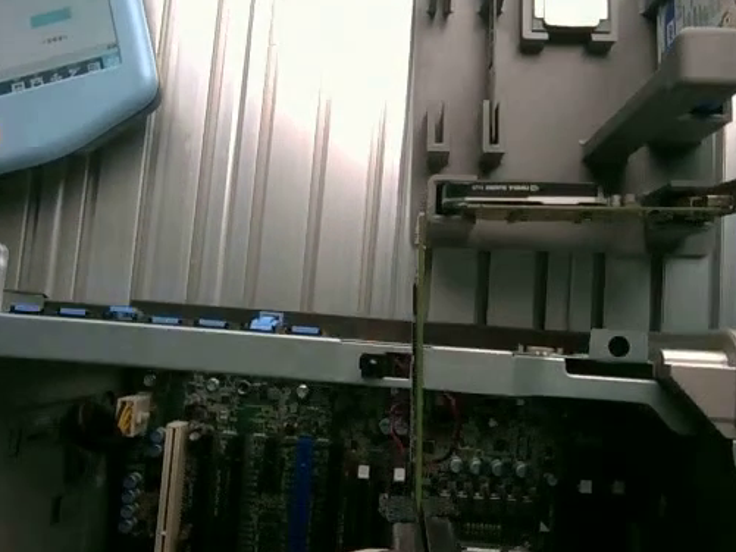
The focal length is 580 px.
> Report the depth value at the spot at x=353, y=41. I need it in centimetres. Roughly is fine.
42 cm
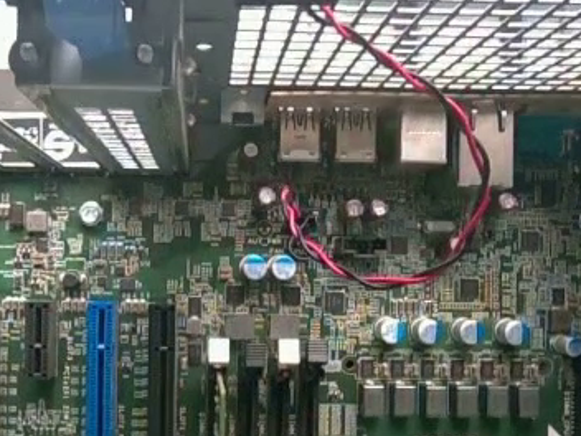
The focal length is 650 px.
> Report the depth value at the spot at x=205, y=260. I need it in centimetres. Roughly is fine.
22 cm
